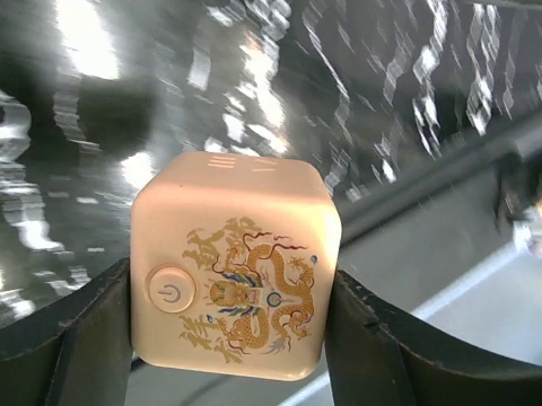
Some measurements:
whats closer to the camera the spot at pixel x=172, y=111 or the spot at pixel x=532, y=53 the spot at pixel x=172, y=111
Compute the depth of the spot at pixel x=208, y=386 in camera coordinates. Roughly is fine. 323 mm
So how far away from us is the spot at pixel x=258, y=166 in this picture? Roughly is fine. 141 mm
Give me the depth of the spot at pixel x=300, y=121. Roughly is fine. 285 mm
Which is more close to camera, the spot at pixel x=324, y=49 or the spot at pixel x=489, y=25? the spot at pixel x=324, y=49
